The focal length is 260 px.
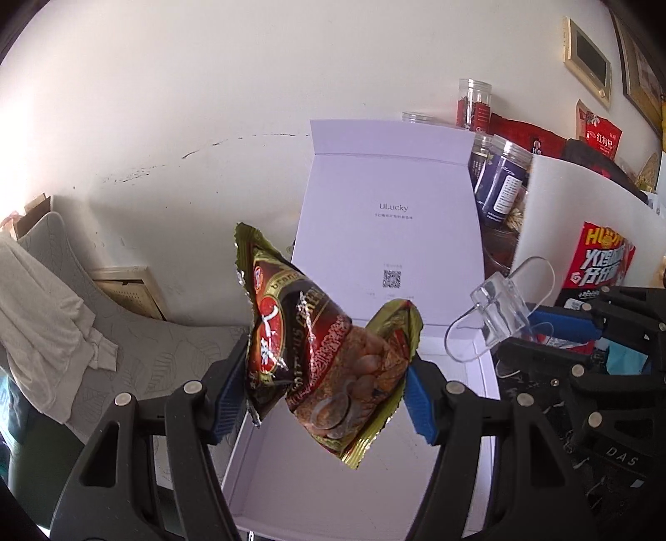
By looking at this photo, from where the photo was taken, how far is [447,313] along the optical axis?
24.4 cm

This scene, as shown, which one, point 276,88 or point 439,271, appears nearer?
point 439,271

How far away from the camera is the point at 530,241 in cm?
16.1

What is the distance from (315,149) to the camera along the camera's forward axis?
33.5 centimetres

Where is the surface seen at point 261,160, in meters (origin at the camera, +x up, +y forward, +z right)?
(0.197, 0.432, -0.117)

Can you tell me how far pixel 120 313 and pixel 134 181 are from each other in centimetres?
39.0

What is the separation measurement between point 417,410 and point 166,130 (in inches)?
22.21

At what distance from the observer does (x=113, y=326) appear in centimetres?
52.2

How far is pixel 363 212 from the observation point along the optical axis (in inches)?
11.65

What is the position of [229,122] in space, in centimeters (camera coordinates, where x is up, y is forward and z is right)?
(26.0, 38.6, -17.3)

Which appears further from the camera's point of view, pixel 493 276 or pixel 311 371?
pixel 493 276

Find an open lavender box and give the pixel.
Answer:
(312, 495)

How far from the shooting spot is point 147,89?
32.1 centimetres

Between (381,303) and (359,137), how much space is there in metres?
0.217

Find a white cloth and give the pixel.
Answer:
(50, 316)

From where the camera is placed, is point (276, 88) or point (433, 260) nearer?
point (433, 260)

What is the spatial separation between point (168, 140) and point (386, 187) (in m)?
0.429

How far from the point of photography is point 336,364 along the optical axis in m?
0.080

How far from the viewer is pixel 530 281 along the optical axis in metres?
0.183

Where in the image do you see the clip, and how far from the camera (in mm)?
(500, 316), 107 mm
